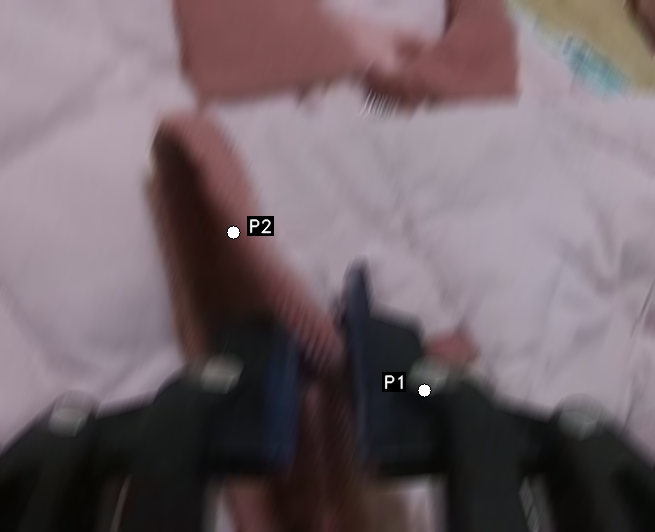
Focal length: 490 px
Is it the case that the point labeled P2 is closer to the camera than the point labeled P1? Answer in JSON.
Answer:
{"value": false}
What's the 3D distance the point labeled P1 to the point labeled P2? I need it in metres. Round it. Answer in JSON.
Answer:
{"value_m": 0.06}
